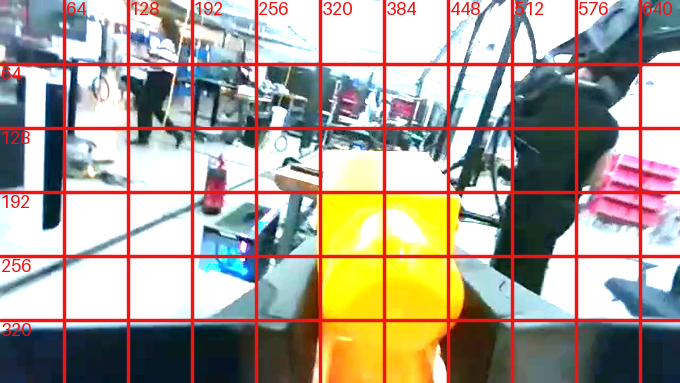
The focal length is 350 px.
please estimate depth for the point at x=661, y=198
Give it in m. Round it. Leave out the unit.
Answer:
4.2
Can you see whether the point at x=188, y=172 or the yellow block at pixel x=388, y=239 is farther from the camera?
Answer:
point at x=188, y=172
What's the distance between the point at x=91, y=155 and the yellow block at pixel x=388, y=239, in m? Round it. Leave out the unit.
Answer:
4.4
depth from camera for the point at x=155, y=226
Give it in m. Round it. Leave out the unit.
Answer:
2.6
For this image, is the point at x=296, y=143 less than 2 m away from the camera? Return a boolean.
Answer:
False
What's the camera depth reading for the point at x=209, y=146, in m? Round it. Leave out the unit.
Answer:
5.0
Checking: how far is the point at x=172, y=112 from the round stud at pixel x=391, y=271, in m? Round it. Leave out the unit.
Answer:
5.8
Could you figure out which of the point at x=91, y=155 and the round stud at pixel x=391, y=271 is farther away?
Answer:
point at x=91, y=155
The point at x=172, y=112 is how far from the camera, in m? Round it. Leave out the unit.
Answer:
5.1
